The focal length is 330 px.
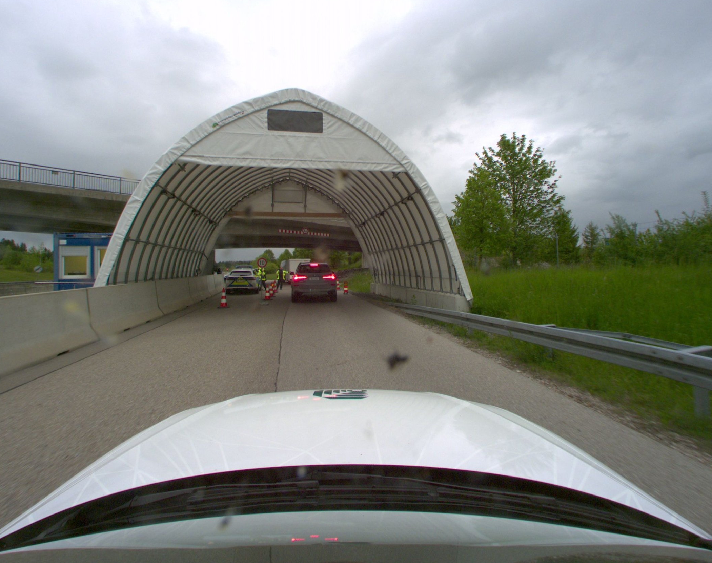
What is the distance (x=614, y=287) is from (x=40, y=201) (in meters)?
29.4

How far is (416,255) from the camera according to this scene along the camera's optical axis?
13.6 metres

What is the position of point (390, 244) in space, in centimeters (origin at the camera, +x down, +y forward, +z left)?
(-179, 1615, -163)

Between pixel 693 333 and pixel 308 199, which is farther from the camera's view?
pixel 308 199

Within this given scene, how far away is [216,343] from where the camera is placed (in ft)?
21.4

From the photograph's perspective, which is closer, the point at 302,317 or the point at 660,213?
the point at 302,317

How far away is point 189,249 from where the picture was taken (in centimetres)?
1522

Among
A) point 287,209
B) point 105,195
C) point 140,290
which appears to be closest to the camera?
point 140,290

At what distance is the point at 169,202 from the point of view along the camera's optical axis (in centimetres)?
1076

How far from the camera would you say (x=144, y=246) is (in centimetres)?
1036

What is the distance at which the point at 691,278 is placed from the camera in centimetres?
674

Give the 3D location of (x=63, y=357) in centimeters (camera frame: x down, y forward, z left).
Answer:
(133, 560, 522)

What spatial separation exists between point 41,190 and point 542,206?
3342cm

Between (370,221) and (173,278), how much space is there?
32.1 feet

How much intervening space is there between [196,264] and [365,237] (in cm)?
967

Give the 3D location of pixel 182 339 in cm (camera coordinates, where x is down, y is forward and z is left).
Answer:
(122, 687, 374)

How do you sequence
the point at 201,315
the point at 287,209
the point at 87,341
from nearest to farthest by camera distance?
1. the point at 87,341
2. the point at 201,315
3. the point at 287,209

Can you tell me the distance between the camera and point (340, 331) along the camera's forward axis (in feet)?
25.1

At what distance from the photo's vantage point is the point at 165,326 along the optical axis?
28.0 feet

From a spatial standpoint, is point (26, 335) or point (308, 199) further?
point (308, 199)

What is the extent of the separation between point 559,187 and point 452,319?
72.0 feet

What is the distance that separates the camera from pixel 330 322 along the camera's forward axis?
29.8ft

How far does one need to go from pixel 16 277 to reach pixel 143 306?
8333cm
